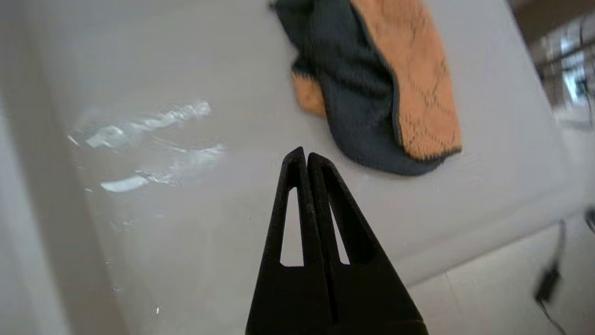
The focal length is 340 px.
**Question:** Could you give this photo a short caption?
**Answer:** A robot gripper hovers above a pale surface with a crumpled cloth lying on it.

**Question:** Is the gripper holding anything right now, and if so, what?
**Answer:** No, it isn't holding anything

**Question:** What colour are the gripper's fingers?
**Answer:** Black

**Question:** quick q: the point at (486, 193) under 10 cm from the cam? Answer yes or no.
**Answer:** no

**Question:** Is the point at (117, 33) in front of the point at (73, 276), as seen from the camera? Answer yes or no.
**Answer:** no

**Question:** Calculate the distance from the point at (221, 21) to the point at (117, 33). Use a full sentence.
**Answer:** As the crow flies, the point at (221, 21) to the point at (117, 33) is 7.5 cm.

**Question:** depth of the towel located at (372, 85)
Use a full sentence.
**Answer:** From the viewpoint of this photo, the towel located at (372, 85) is 24.3 cm away.

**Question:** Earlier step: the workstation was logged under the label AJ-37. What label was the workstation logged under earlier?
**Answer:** AJ-37

